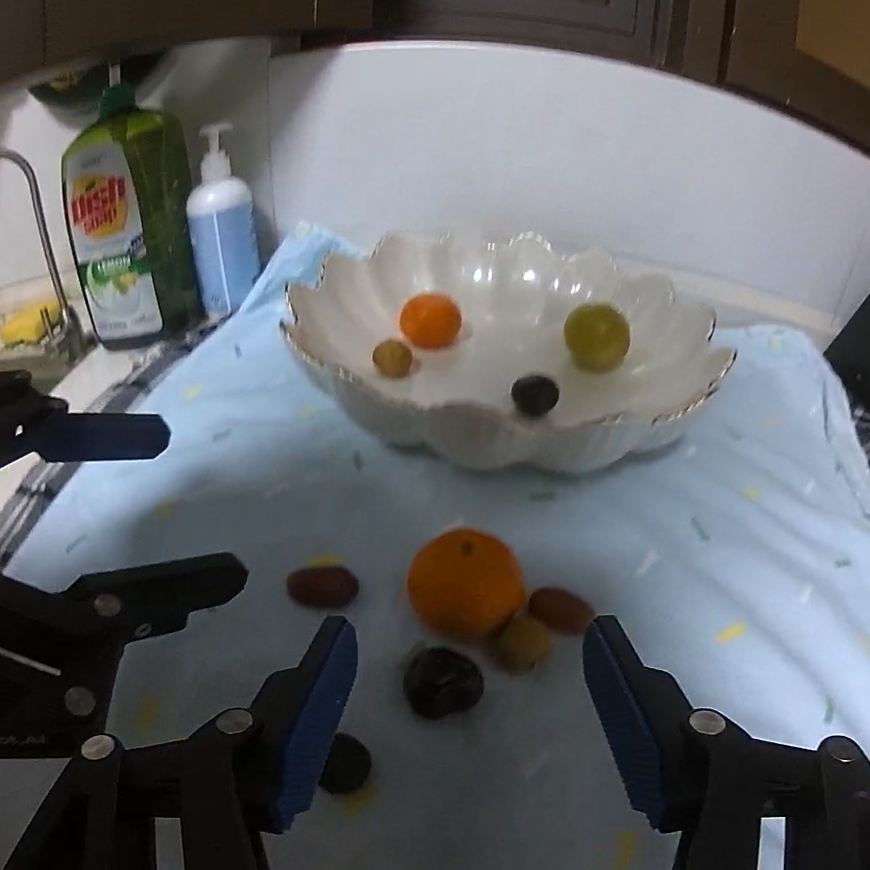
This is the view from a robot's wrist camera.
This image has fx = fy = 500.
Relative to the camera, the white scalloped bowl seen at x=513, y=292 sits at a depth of 15.4 inches.
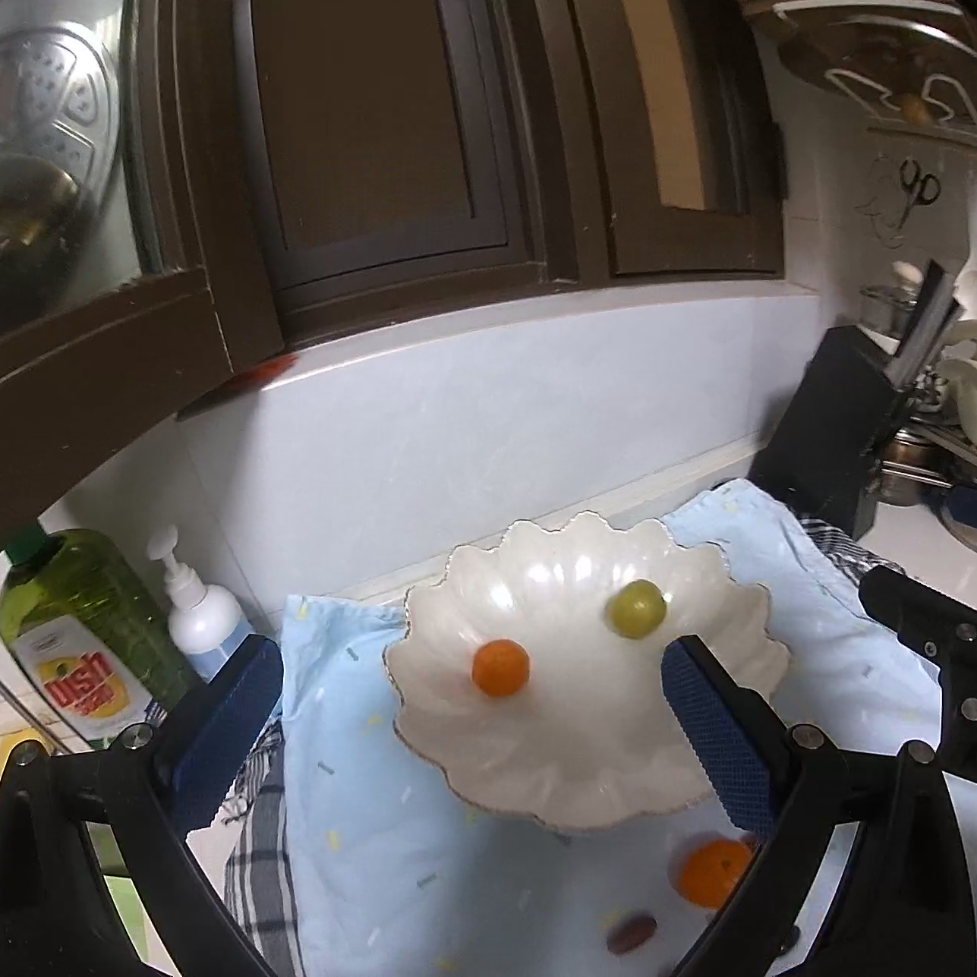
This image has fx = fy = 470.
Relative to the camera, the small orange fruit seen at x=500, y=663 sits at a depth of 12.9 inches.
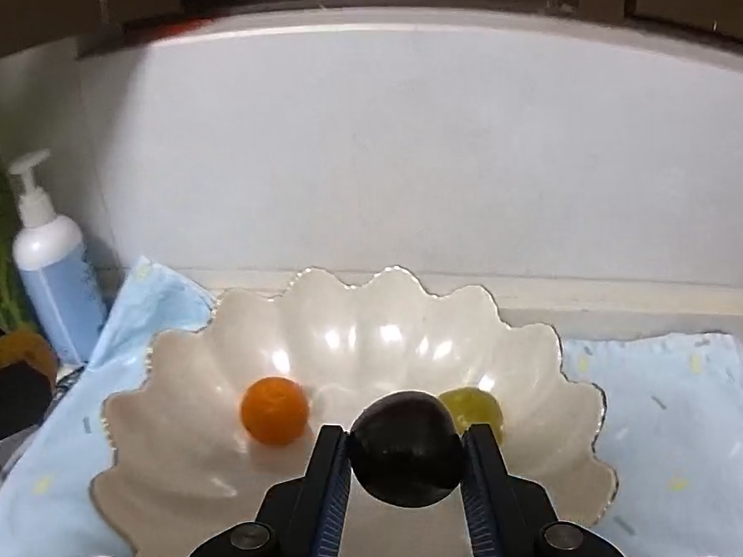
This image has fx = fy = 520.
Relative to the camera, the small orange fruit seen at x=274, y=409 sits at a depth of 12.1 inches.
